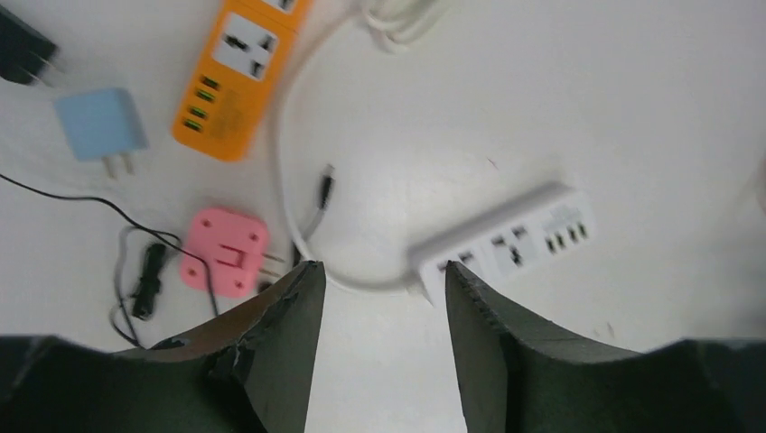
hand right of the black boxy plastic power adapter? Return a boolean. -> True
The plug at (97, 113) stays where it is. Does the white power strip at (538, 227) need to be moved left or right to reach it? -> left
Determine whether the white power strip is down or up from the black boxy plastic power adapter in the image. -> down
